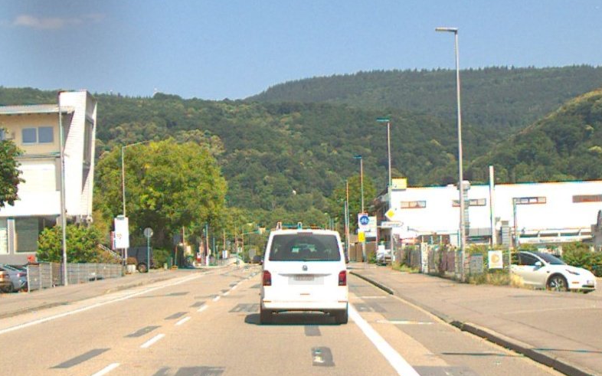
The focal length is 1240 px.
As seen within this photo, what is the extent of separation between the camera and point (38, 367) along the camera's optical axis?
17.7 metres

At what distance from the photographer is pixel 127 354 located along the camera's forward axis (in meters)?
19.2

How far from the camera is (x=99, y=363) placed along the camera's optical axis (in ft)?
58.5

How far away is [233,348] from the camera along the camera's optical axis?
64.9 feet

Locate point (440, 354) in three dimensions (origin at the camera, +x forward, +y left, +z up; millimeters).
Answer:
(18896, -2142, -2428)

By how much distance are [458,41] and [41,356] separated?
30.1 metres

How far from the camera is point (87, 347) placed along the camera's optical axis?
21.6 meters

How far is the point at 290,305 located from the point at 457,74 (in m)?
23.4

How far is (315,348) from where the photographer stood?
1965 centimetres

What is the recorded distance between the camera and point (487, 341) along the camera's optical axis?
21618mm

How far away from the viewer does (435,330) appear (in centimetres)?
2523

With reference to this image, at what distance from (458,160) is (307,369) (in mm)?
31064

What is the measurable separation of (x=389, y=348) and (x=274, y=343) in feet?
7.46

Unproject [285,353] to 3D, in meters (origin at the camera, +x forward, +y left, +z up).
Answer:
(18.89, 0.25, -2.43)

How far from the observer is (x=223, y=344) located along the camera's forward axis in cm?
2065

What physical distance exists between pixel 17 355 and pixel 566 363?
362 inches

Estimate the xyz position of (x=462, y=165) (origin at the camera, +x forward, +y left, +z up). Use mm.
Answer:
(46748, -6061, 828)
